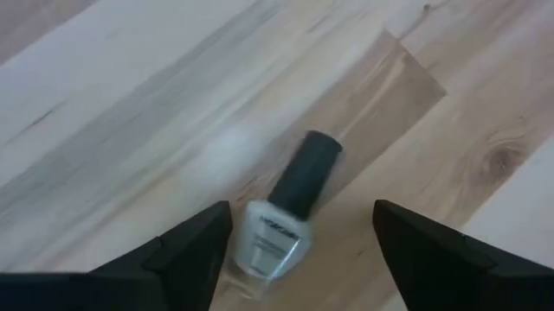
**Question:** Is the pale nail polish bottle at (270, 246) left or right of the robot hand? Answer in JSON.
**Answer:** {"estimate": "left"}

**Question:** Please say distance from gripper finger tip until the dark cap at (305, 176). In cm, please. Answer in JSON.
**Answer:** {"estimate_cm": 1.2}

